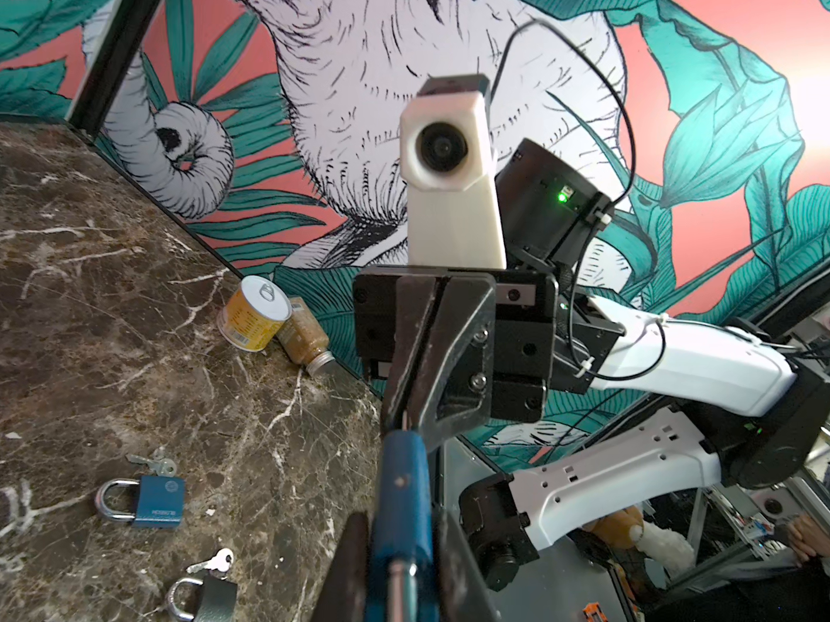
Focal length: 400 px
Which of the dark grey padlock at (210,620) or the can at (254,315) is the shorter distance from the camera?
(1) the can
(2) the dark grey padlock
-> (2)
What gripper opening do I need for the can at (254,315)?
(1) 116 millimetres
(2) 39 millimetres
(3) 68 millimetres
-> (3)
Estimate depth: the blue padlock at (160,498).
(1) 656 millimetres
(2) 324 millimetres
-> (2)
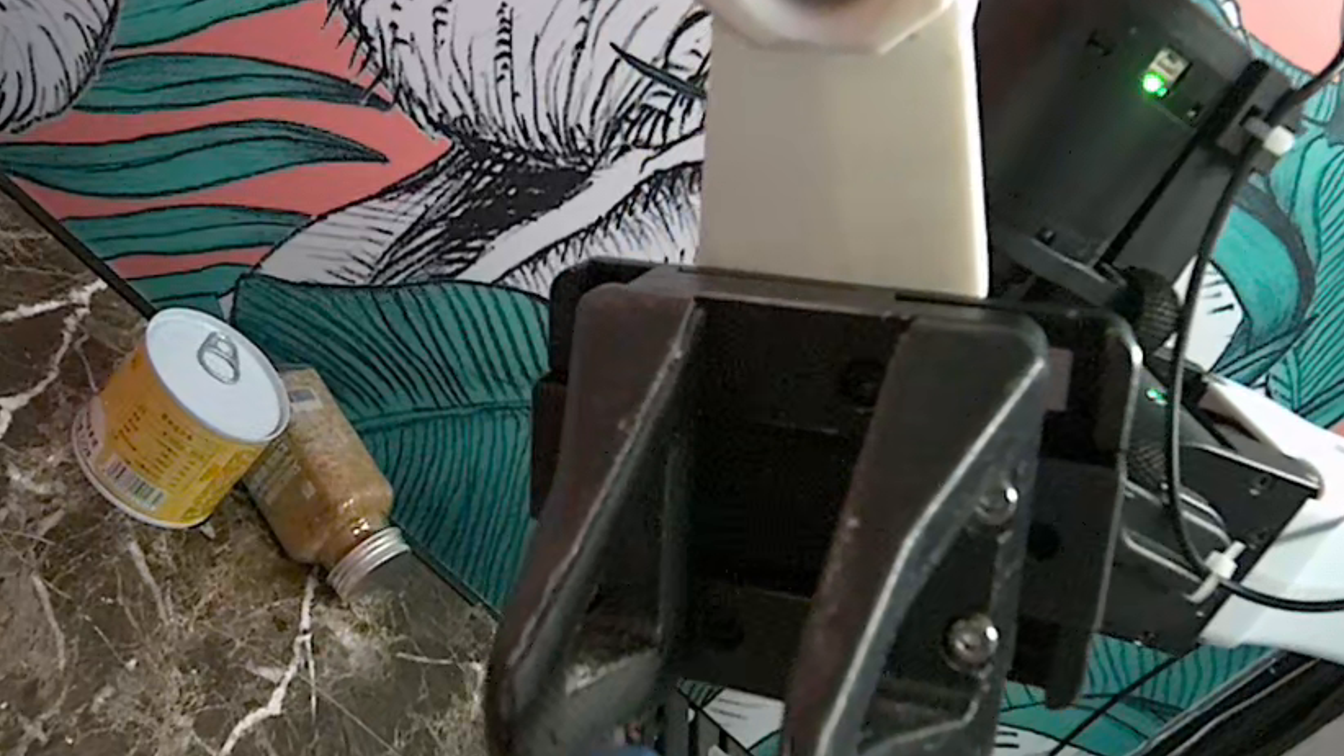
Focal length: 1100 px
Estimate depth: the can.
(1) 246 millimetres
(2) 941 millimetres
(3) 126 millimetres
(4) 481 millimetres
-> (4)
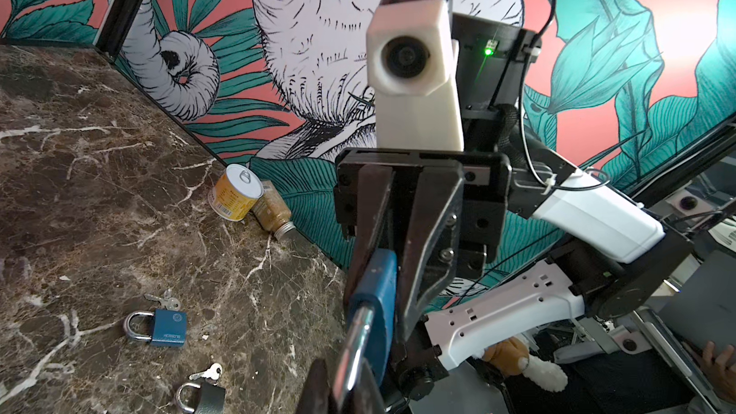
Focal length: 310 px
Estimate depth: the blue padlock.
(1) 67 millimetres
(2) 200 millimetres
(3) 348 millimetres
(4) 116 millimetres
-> (3)
